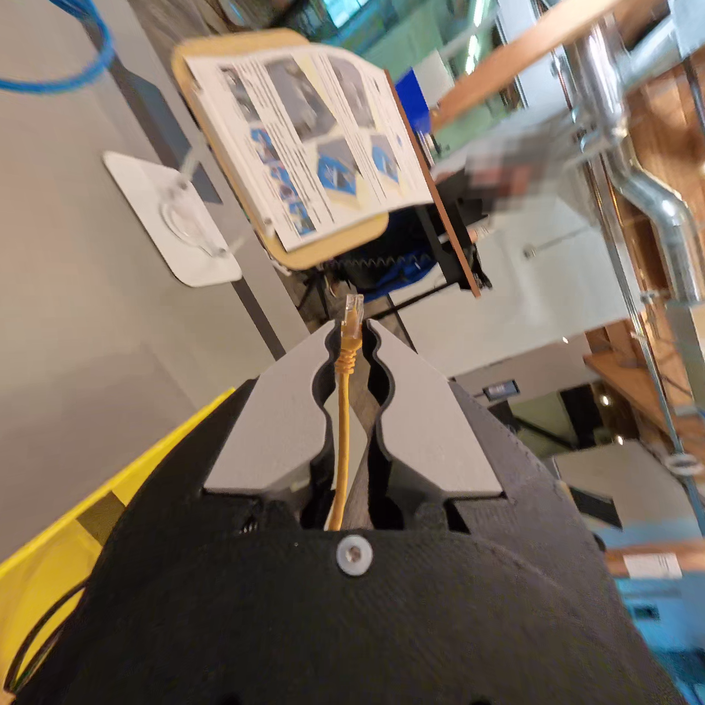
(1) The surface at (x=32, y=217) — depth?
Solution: 1.1 ft
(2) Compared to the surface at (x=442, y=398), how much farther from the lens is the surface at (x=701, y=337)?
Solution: 8.0 ft
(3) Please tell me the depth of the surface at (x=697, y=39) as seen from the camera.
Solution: 5.1 ft
